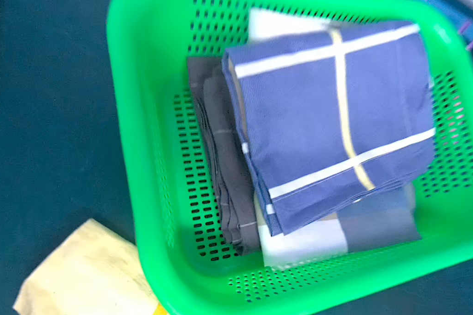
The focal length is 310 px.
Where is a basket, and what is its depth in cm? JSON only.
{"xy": [135, 132], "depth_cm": 19.1}
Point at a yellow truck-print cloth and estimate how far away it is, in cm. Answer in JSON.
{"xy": [90, 303], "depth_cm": 23.7}
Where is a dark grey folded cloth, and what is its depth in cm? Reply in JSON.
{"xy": [221, 160], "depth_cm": 27.3}
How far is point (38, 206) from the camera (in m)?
0.25
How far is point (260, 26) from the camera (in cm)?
25.0
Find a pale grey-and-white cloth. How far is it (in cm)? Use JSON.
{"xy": [321, 239], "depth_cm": 28.2}
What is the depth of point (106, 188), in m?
0.27
